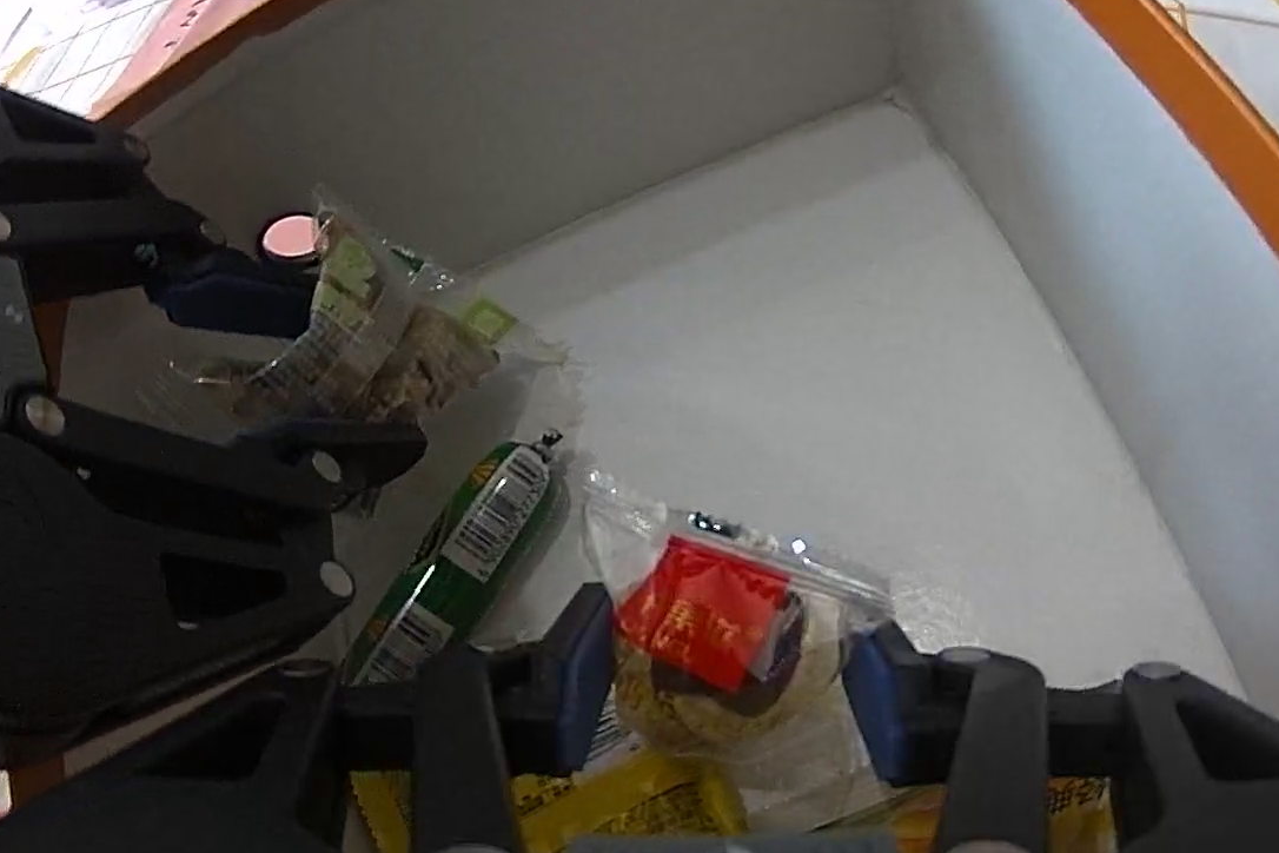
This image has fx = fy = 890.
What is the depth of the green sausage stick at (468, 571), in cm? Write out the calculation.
True size ≈ 1.9 cm
Edge pixels: (428, 544), (496, 591)
Size in the image = √((496 − 428)² + (591 − 544)²) = 83 px
Depth = focal length × true size ÷ size in the image = 890 × 1.9 ÷ 83 = 20.4 cm
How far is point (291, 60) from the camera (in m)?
0.165
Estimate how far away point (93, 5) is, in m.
1.334
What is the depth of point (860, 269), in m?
0.224
